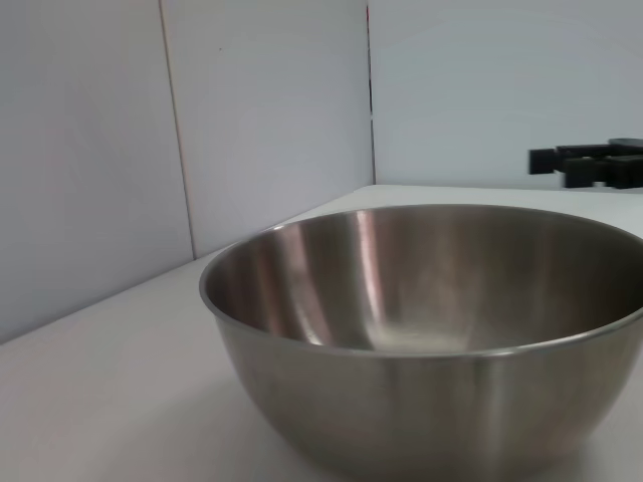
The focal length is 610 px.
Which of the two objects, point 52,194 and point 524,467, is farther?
point 52,194

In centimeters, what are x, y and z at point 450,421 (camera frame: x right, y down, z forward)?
(5.0, 6.5, 22.5)

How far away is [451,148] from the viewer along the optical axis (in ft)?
2.823

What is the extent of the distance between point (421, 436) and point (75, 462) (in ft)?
0.619

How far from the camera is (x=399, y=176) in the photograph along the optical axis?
918 mm

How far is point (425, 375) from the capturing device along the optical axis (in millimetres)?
216

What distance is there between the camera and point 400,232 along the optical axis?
41.2 centimetres

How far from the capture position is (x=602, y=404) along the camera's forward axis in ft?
0.799

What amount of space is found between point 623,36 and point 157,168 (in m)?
0.546

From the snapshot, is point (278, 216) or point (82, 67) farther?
point (278, 216)

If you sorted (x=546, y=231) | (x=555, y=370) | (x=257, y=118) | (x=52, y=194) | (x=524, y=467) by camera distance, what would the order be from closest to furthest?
(x=555, y=370), (x=524, y=467), (x=546, y=231), (x=52, y=194), (x=257, y=118)

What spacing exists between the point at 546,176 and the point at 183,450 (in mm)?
638

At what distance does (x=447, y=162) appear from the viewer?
2.853 ft

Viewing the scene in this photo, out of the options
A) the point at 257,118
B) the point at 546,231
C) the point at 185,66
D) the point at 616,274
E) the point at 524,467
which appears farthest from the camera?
the point at 257,118

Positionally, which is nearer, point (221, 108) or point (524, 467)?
point (524, 467)

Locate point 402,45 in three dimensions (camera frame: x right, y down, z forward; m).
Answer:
(0.122, -0.276, 0.856)

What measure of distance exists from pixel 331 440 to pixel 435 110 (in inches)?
26.90

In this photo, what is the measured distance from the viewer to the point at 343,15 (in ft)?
2.678

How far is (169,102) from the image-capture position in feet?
1.912

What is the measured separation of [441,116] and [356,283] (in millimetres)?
511

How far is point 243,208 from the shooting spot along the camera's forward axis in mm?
690

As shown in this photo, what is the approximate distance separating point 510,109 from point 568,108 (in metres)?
0.070

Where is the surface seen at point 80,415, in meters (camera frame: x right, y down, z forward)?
(-0.137, 0.101, 0.361)
